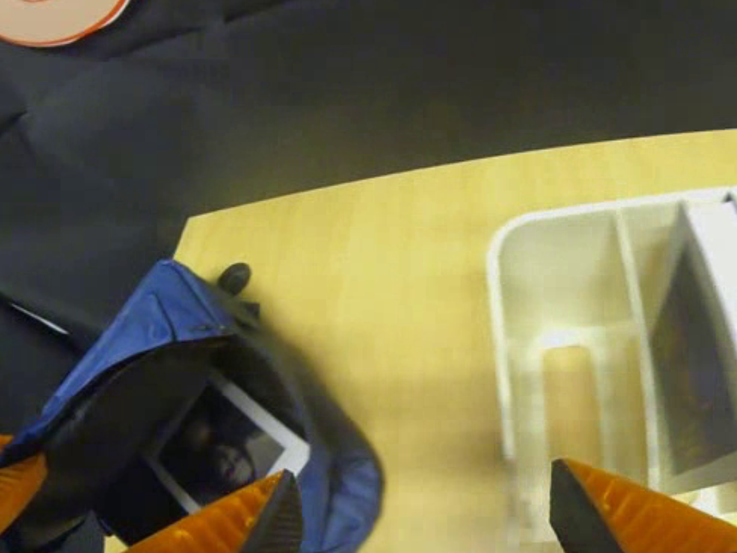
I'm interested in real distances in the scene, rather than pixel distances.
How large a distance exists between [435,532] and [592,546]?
0.352m

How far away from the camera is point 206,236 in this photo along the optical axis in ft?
2.371

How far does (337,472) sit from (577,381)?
244 mm

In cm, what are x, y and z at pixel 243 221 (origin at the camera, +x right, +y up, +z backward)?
(-18.8, 9.3, -70.7)

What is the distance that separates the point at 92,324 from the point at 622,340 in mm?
864

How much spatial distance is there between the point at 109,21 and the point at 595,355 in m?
0.611

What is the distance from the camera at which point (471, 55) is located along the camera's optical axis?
40.9 centimetres

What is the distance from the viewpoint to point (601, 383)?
41.0 centimetres

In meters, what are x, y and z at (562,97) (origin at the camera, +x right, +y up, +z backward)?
(0.203, 0.216, -0.450)

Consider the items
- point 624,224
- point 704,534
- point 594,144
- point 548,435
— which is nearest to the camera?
point 704,534

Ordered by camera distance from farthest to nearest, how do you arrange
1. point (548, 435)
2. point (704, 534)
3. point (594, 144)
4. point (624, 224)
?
point (594, 144)
point (548, 435)
point (624, 224)
point (704, 534)

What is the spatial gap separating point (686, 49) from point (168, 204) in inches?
25.91

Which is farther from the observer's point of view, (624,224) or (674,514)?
(624,224)

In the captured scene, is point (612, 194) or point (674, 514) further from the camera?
point (612, 194)

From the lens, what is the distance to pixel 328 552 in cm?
36.5

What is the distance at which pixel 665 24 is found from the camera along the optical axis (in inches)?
12.72

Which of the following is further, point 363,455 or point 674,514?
point 363,455

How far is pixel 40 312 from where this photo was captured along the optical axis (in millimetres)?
733

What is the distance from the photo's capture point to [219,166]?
22.95 inches

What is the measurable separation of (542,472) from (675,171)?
0.424 m

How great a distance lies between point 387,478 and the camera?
0.436m

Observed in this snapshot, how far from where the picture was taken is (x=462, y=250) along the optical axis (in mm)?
545

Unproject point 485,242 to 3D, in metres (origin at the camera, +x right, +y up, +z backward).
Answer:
(0.133, 0.044, -0.539)
